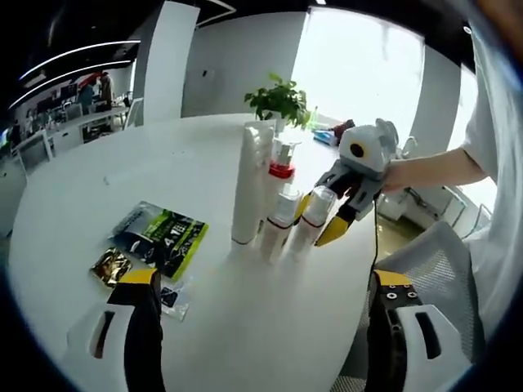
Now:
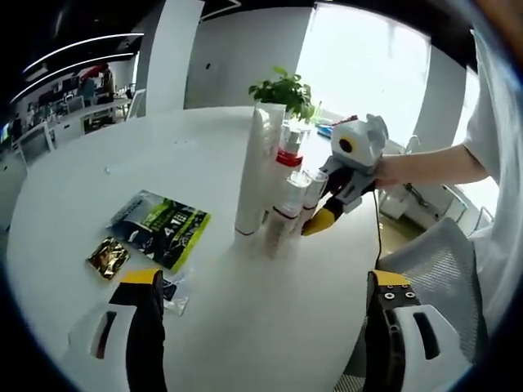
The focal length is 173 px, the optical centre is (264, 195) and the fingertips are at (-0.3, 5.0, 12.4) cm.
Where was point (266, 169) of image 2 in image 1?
[259, 181]
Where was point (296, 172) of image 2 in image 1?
[288, 184]
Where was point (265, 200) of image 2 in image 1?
[259, 211]
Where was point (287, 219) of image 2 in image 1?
[280, 229]
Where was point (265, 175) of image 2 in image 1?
[258, 187]
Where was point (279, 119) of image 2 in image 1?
[270, 134]
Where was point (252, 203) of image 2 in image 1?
[247, 214]
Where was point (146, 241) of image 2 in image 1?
[147, 252]
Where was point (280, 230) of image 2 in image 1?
[274, 240]
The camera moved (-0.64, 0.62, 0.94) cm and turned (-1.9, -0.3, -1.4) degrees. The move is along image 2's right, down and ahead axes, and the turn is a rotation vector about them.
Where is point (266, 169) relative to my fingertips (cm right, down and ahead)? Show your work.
In image 1: (259, 181)
Lens distortion: small
Corrected for the turn = (259, 181) rotated by (1.9, 0.3, 1.4) degrees = (260, 175)
Shift in x = 260 − 266 = -6 px, too small to triangulate
Depth by eye ≈ 17.6 cm
Right of the camera = (x − centre x) × depth ÷ focal length = (266 − 264) × 17.6 ÷ 173 = 0.2 cm
Down from the camera = (y − centre y) × depth ÷ focal length = (169 − 195) × 17.6 ÷ 173 = -2.6 cm
From the fingertips = (right, down, depth) − fingertips = (0.2, -2.6, 17.6) − (-0.3, 5.0, 12.4) = (0.5, -7.6, 5.2) cm
Would closing now pinch that exact spot? no
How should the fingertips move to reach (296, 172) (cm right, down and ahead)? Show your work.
In image 1: (288, 184)
Lens distortion: small
Corrected for the turn = (288, 184) rotated by (1.9, 0.3, 1.4) degrees = (289, 179)
Shift in x = 289 − 296 = -7 px, too small to triangulate
Depth by eye ≈ 18.9 cm
Right of the camera = (x − centre x) × depth ÷ focal length = (296 − 264) × 18.9 ÷ 173 = 3.5 cm
Down from the camera = (y − centre y) × depth ÷ focal length = (172 − 195) × 18.9 ÷ 173 = -2.5 cm
From the fingertips = (right, down, depth) − fingertips = (3.5, -2.5, 18.9) − (-0.3, 5.0, 12.4) = (3.8, -7.5, 6.5) cm
Would closing now pinch that exact spot? no
